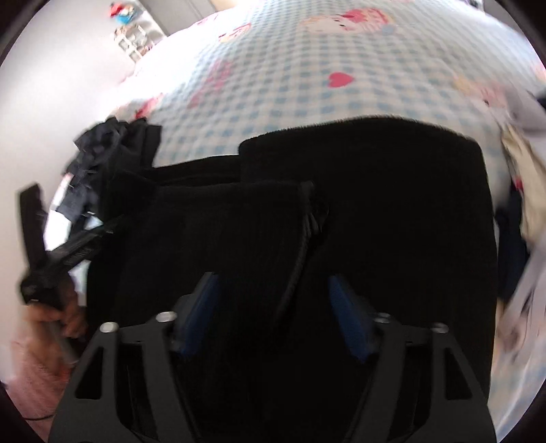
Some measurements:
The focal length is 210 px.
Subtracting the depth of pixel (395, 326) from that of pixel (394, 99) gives one hundred ten millimetres.
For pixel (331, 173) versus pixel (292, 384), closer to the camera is pixel (292, 384).
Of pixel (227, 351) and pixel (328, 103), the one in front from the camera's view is pixel (227, 351).
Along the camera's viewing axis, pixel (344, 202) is one hundred twenty-one millimetres out.
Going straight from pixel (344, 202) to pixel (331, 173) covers twenty-one millimetres.
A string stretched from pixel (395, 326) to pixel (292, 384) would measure seventy-one millimetres.
